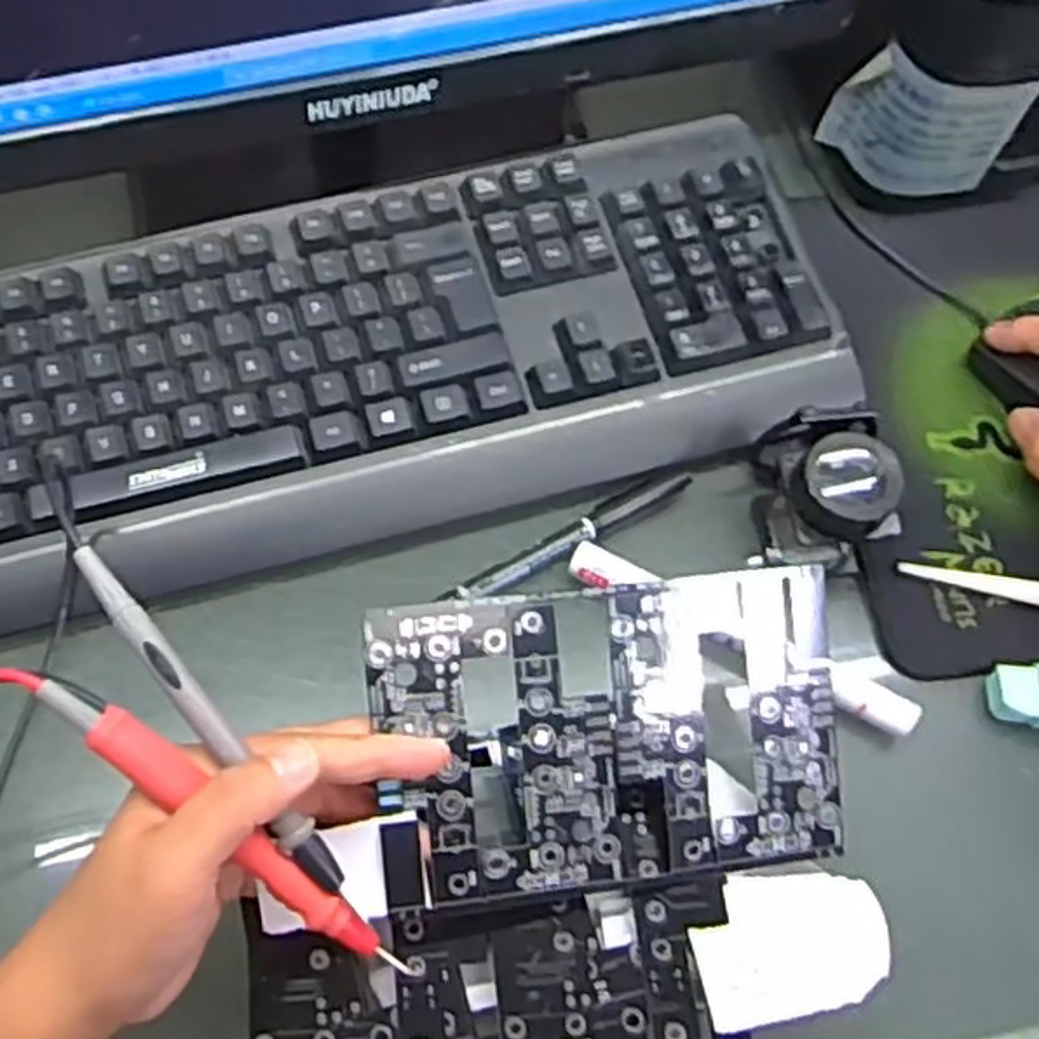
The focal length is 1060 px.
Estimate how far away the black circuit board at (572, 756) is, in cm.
36.6
